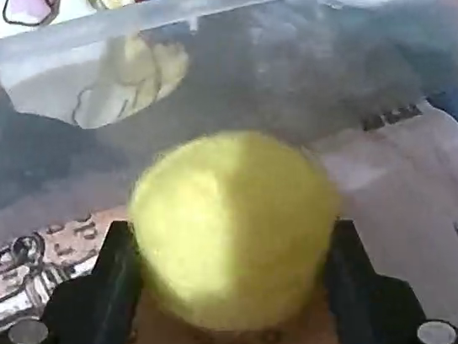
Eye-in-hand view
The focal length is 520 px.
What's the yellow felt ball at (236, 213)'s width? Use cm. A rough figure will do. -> 4 centimeters.
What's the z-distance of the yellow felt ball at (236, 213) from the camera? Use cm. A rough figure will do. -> 10 centimeters.
